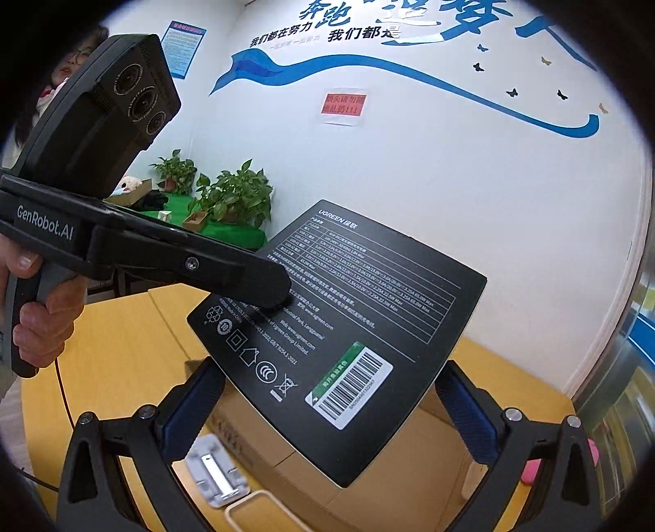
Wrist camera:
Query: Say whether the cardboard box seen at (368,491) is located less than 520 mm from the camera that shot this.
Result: Yes.
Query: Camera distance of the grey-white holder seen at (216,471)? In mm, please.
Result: 239 mm.
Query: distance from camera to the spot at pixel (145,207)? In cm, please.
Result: I'd say 114.8 cm.
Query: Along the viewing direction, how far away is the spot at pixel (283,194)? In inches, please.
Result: It's about 50.2 in away.
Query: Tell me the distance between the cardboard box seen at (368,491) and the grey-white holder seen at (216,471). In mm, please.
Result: Close to 218 mm.
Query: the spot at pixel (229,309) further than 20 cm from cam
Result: No.
